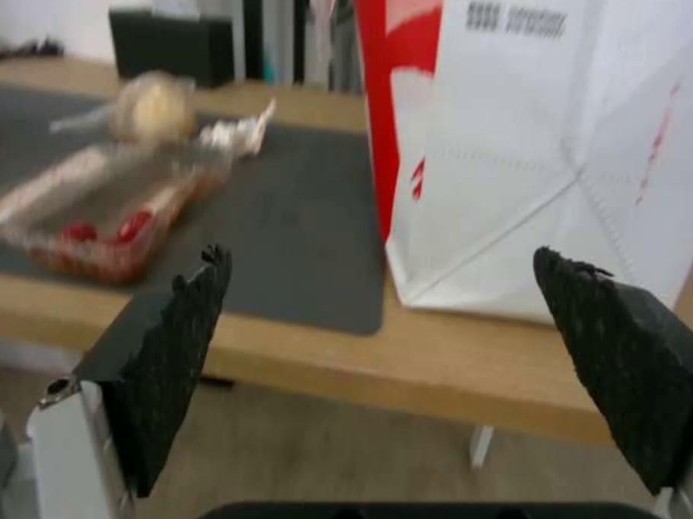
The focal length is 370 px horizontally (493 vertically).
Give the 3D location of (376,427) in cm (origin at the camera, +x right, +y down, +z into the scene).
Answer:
(10.3, 42.2, 123.1)

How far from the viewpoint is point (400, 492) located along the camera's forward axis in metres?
1.073

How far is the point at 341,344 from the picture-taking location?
0.886 feet

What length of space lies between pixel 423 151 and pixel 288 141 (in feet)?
1.113

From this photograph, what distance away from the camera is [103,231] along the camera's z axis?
13.24 inches

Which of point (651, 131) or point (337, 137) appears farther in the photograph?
point (337, 137)

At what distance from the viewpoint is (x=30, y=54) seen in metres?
0.836

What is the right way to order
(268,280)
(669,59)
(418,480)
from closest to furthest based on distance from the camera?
1. (669,59)
2. (268,280)
3. (418,480)

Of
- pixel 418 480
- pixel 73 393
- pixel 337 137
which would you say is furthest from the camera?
pixel 418 480

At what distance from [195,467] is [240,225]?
35.54 inches

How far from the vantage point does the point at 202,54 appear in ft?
2.403

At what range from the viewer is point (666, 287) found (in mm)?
264

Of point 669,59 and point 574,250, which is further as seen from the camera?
point 574,250

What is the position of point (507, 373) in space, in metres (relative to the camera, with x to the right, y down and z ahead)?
(0.116, 0.062, 0.263)

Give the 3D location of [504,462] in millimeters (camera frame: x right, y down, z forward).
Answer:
(515, 499, 1186)

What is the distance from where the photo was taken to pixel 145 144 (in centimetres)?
43.3

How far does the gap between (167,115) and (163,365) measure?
470mm

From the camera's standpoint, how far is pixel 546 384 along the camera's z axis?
0.851 ft

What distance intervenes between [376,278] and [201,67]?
0.602 metres

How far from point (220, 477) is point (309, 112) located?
2.672 feet

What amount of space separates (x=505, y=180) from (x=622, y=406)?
186mm

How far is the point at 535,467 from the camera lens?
118.6 cm

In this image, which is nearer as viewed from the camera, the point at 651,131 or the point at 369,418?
the point at 651,131
